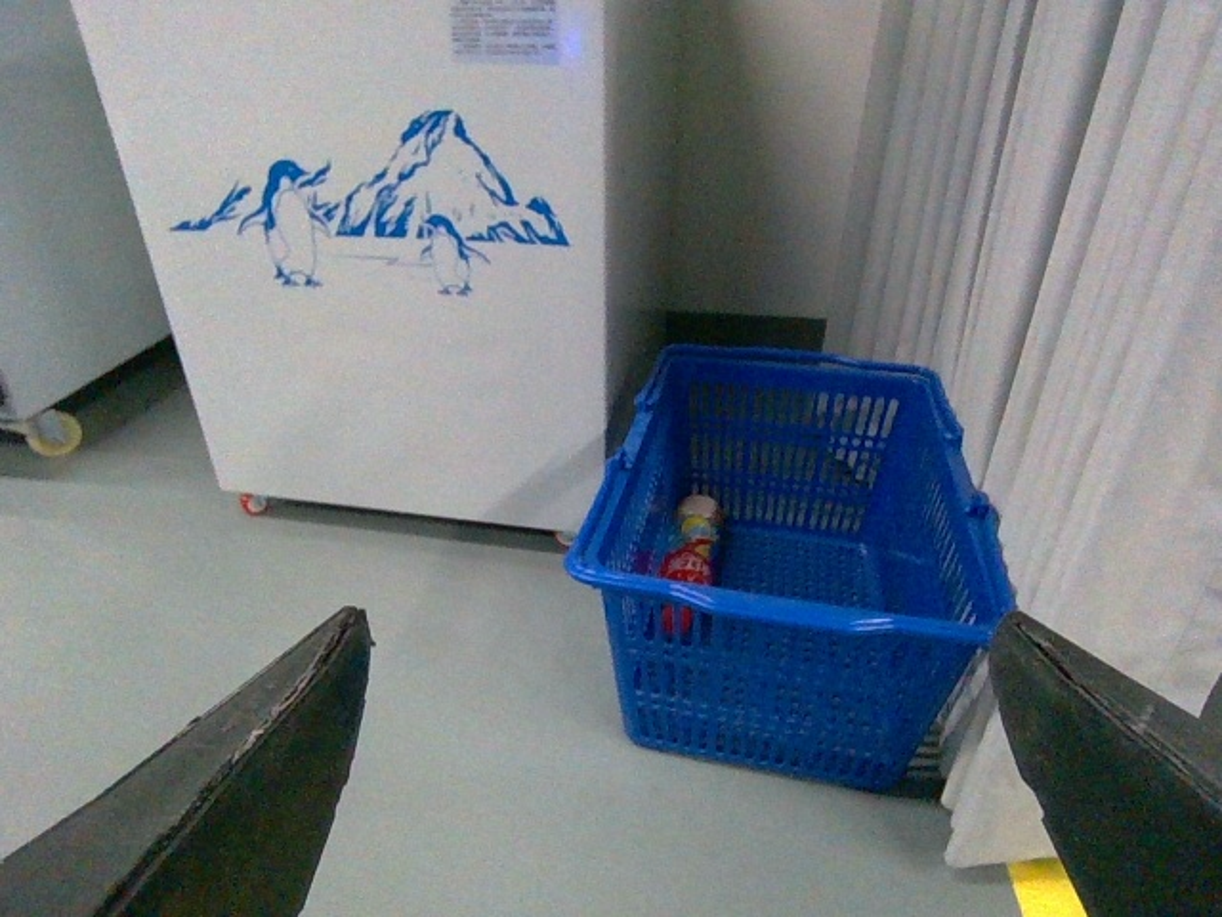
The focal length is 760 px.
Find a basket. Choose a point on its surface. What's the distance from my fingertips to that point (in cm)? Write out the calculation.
Where the fingertips would meet: at (671, 638), depth ≈ 10.0 cm
Basket: at (837, 669), depth ≈ 61.2 cm
Ahead = object depth − fingertip depth = 61.2 − 10.0 = 51.2 cm
Right of the fingertips ≈ 17.4 cm
Down from the fingertips ≈ 14.1 cm
Straight-line distance = √(ahead² + right² + down²) = √(51.2² + 17.4² + 14.1²) = 55.9 cm
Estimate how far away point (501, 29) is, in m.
0.647
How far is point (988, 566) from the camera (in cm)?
57.2
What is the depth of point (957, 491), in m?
0.659
